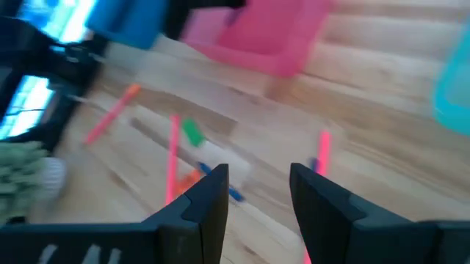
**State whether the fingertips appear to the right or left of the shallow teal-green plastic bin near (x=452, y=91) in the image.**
left

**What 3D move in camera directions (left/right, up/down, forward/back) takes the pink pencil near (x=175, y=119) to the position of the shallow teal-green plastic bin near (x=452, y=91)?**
31.3 centimetres right, 1.8 centimetres up, 17.9 centimetres back

